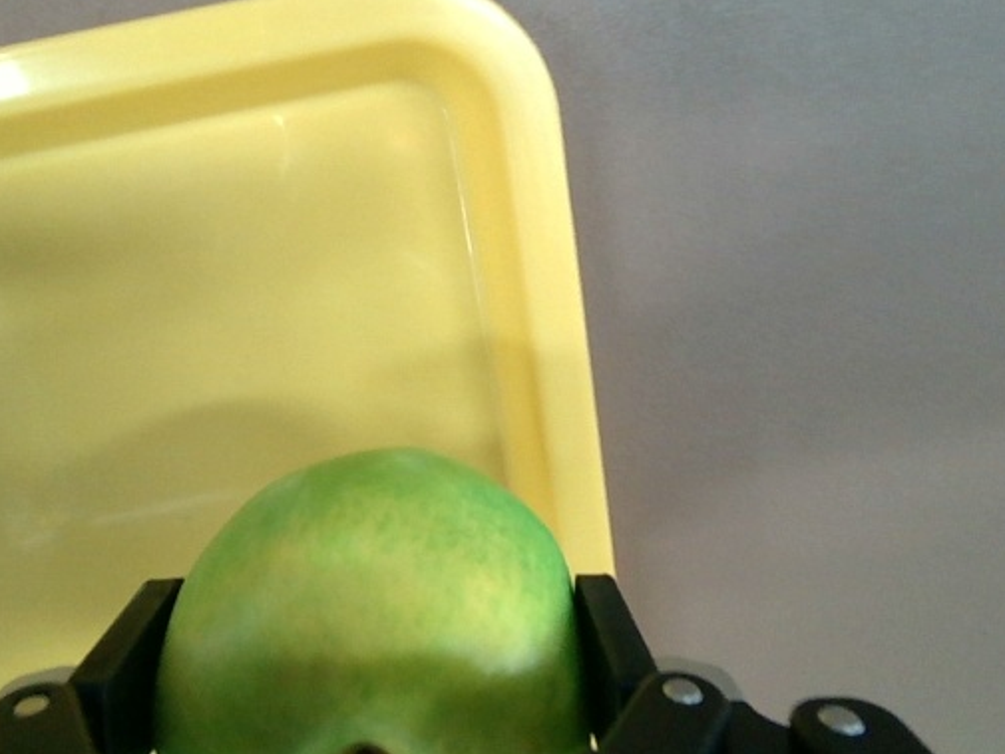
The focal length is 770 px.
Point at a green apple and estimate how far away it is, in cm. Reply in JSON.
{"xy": [371, 639], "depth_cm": 11.6}
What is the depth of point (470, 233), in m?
0.212
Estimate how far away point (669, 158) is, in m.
0.216
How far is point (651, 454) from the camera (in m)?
0.246
